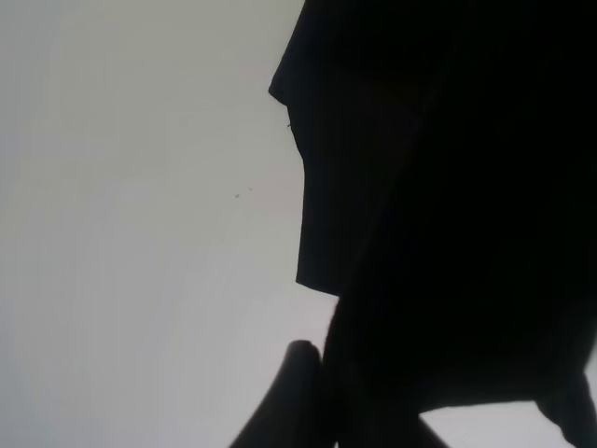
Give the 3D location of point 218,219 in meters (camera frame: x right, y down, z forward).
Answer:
(-0.045, -0.001, 0.321)

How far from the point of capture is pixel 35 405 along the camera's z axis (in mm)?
500

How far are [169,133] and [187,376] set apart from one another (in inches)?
6.33

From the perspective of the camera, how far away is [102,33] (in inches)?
13.00

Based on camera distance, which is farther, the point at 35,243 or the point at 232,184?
the point at 35,243

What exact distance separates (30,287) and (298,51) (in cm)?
31.4

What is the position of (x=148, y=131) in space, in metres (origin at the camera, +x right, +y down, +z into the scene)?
(-0.087, -0.052, 0.332)

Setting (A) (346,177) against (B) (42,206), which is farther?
(B) (42,206)

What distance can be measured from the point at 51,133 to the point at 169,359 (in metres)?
0.169

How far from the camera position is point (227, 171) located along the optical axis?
308mm

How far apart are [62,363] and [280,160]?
28.5 cm

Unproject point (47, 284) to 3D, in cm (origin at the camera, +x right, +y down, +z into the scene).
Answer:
(-19.0, 4.8, 43.4)

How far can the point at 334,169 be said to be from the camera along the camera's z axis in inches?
10.30

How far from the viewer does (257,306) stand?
32.4 centimetres

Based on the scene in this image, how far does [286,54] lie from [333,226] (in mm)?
82

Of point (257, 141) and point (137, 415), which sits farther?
point (137, 415)

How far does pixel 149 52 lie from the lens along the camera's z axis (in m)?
0.314

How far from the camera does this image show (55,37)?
0.352 metres

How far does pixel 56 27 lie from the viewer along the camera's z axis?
1.146 ft

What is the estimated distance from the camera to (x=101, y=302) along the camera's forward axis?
1.328 ft

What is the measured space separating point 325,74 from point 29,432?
456 mm
